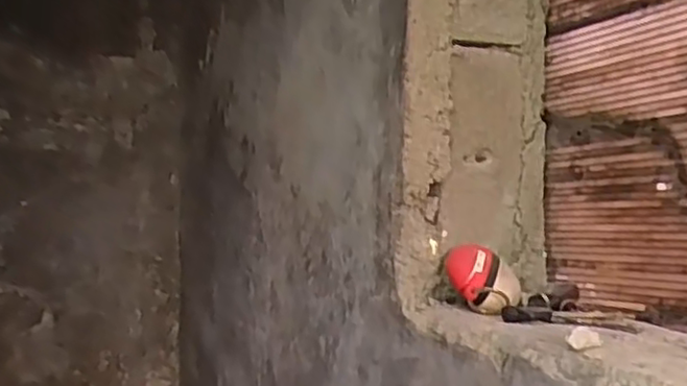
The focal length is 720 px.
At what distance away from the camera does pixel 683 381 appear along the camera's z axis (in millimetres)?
333

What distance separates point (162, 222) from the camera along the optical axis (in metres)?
1.446

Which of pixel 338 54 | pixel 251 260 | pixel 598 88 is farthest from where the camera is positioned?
pixel 251 260

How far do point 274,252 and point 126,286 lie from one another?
2.190ft

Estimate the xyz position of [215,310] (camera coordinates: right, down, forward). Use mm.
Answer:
(-206, 189, 1157)

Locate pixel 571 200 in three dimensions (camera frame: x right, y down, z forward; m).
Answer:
(0.187, 0.006, 0.589)

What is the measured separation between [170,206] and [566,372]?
116.6 cm

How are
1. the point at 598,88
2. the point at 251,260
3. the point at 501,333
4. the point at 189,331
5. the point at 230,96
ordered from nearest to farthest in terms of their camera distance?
1. the point at 501,333
2. the point at 598,88
3. the point at 251,260
4. the point at 230,96
5. the point at 189,331

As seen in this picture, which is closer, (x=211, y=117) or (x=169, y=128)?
(x=211, y=117)

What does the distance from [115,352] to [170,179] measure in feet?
1.149

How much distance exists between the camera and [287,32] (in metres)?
0.809

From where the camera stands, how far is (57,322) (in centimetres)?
136.8

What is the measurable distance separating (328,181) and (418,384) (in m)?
0.235

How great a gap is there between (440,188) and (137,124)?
39.15 inches

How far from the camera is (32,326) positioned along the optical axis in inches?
52.79

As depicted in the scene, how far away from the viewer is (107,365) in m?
1.376

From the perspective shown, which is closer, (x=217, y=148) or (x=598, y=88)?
(x=598, y=88)

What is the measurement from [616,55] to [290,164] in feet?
1.242

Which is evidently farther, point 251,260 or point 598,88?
point 251,260

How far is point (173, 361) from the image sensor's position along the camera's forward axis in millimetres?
1397

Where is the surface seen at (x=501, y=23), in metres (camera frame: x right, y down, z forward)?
(0.128, -0.138, 0.583)

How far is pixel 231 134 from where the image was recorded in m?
1.040

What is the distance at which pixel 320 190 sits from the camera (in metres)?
0.714
